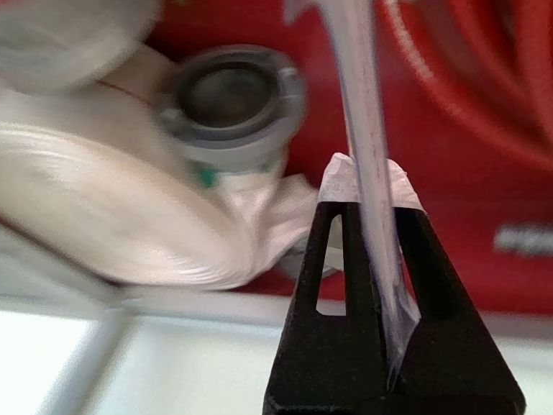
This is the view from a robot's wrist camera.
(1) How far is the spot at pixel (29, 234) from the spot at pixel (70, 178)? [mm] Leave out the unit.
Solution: 122
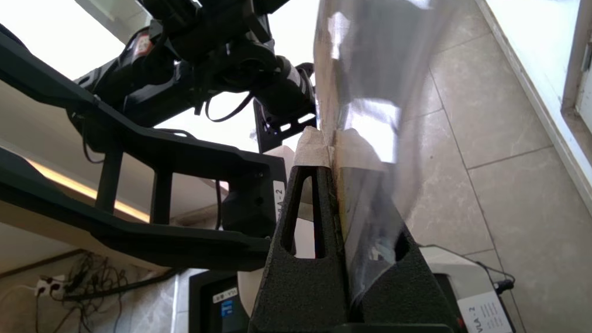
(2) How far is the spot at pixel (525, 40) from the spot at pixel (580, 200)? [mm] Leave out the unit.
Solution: 557
